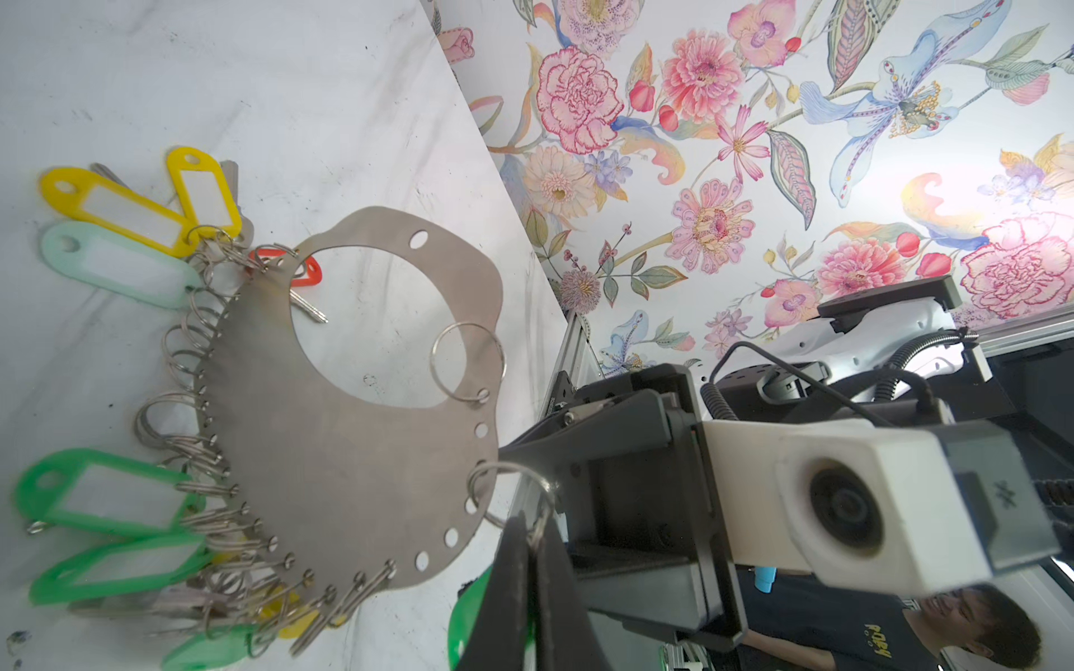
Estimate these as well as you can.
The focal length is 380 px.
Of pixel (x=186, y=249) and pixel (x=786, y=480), pixel (x=186, y=249) is lower.
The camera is 0.20 metres above the table.
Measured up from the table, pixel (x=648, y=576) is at 0.16 metres.
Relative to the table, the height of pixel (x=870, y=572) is 0.22 metres.
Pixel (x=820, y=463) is 0.22 metres above the table.
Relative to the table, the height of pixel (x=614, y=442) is 0.16 metres.
